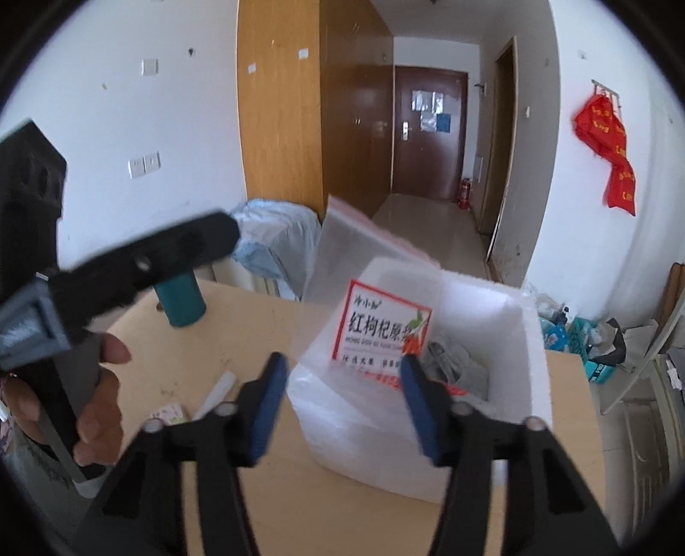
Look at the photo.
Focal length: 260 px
the spot at [349, 203] z distance from camera = 6.6 feet.
further back: the spot at [540, 170] or the spot at [243, 217] = The spot at [243, 217].
distance between the spot at [366, 65] and the spot at [540, 170] = 5.6 feet.
